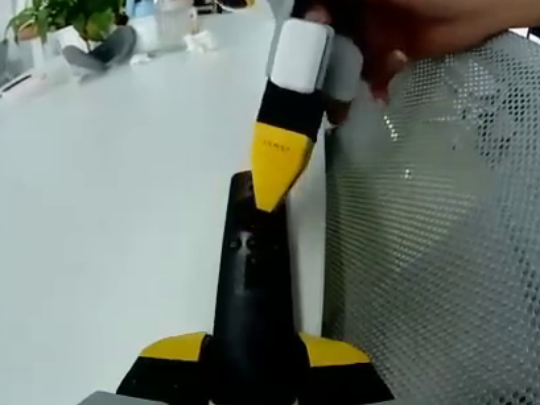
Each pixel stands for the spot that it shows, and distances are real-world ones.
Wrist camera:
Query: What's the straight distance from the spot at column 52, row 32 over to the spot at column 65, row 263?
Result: Around 24.6 inches.
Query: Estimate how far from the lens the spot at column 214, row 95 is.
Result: Roughly 13.1 inches.
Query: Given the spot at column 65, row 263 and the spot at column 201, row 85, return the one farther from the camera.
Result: The spot at column 201, row 85 is farther.
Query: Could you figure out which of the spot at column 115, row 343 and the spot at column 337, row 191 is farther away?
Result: The farther one is the spot at column 337, row 191.
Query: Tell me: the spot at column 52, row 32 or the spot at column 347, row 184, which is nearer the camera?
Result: That's the spot at column 347, row 184.
